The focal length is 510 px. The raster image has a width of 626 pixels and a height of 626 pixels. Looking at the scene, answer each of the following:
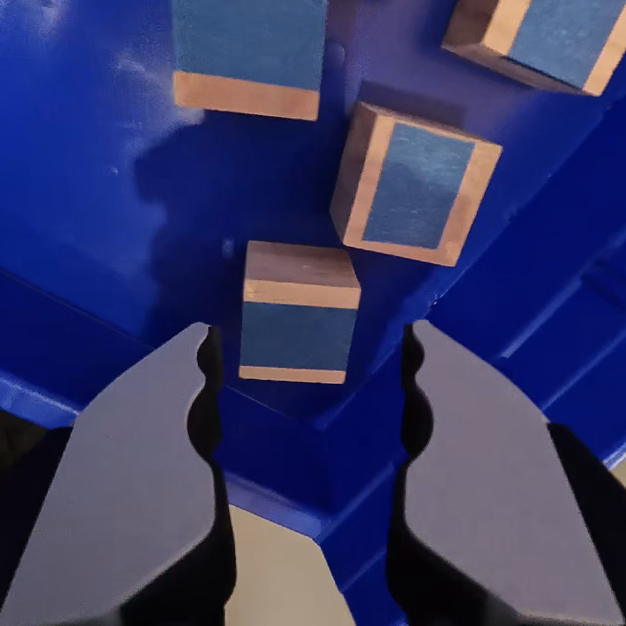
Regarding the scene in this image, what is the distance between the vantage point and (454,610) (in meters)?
0.06

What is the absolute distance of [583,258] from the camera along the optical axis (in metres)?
0.17

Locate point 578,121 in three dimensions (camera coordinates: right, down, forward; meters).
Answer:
(0.096, -0.068, 0.190)

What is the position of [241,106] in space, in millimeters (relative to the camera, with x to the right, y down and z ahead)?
(-19, -55, 143)

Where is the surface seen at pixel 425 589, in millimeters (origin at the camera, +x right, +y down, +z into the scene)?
(16, 39, 67)

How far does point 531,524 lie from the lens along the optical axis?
0.07 metres

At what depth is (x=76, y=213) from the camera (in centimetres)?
19.0

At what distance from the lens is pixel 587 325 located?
0.15m

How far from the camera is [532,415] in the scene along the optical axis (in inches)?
3.69

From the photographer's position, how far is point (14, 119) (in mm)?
175

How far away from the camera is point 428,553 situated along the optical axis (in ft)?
0.22

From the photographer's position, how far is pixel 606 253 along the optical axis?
0.16 m
